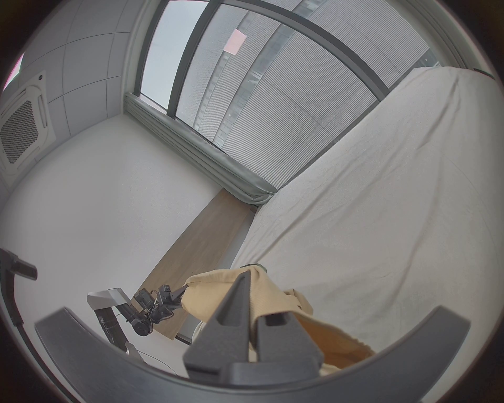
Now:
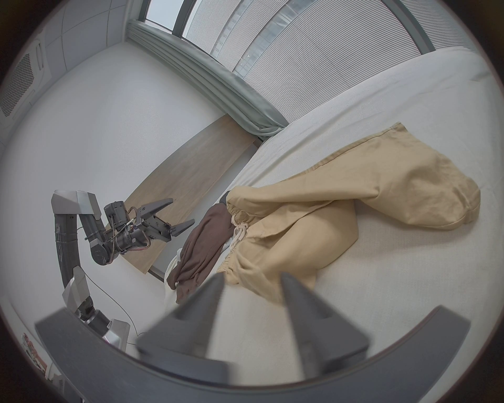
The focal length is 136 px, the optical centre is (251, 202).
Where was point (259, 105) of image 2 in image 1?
[250, 179]
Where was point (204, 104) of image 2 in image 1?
[203, 181]
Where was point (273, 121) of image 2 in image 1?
[264, 190]
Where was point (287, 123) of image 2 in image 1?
[276, 189]
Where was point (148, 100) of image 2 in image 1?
[154, 181]
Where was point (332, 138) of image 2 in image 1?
[311, 228]
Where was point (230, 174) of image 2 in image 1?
[235, 243]
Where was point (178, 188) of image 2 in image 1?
[193, 263]
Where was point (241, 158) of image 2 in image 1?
[242, 227]
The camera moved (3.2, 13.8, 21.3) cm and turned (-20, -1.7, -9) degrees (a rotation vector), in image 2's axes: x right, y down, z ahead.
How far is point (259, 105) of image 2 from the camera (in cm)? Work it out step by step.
In image 1: (250, 179)
Lens distortion: too large to triangulate
Estimated depth ≈ 101.1 cm
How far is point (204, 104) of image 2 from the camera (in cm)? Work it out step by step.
In image 1: (203, 181)
Lens distortion: too large to triangulate
Estimated depth ≈ 109.2 cm
